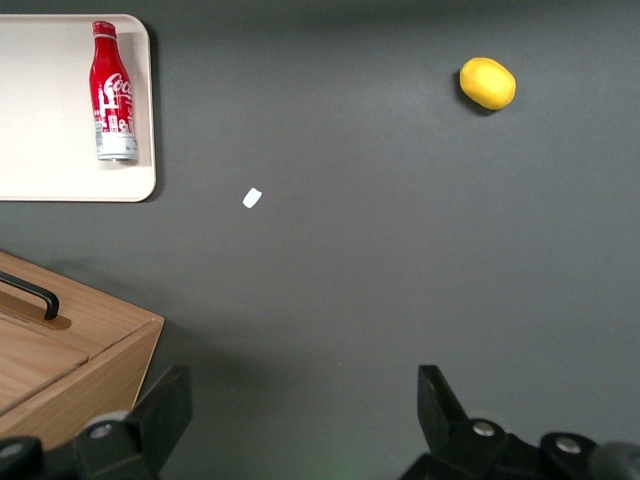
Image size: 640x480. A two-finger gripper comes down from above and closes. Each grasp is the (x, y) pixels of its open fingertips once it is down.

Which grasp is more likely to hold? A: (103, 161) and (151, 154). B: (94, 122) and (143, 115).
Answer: B

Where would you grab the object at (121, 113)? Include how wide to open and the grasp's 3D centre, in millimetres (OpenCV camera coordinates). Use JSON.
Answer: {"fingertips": [[89, 102], [143, 89]], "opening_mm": 84, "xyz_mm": [-304, -212, 558]}

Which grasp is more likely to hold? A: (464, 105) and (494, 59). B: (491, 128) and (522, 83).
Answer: A

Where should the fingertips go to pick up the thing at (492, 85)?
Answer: [[480, 117], [486, 53]]

